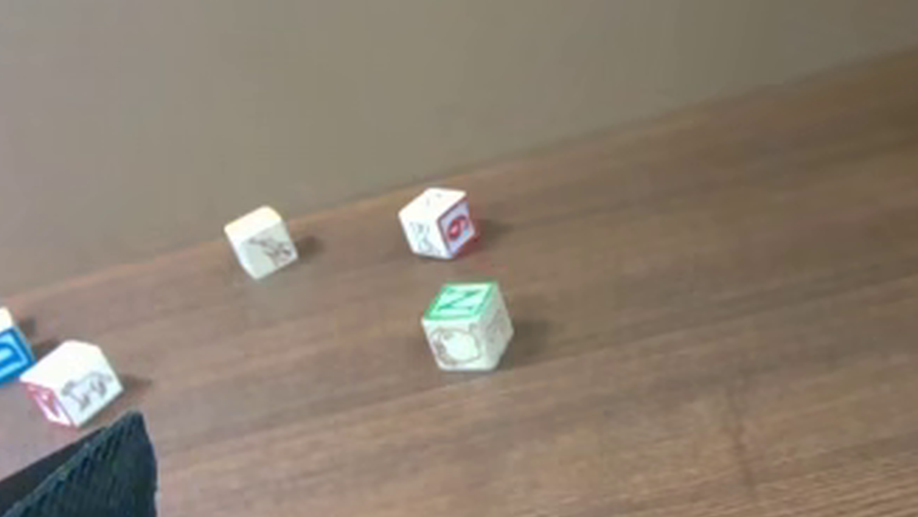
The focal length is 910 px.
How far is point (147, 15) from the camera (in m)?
0.574
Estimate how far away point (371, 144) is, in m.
0.626
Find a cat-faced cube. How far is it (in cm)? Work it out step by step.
Pixel: (71, 380)
Edge pixels: (50, 355), (96, 412)
Size in pixels = √((96 − 50)² + (412 − 355)²) = 73 px
Actual size ≈ 3.7 cm
Distance from the camera = focal length × actual size ÷ size in pixels = 910 × 3.7 ÷ 73 = 46.1 cm
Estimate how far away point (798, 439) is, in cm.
34.3
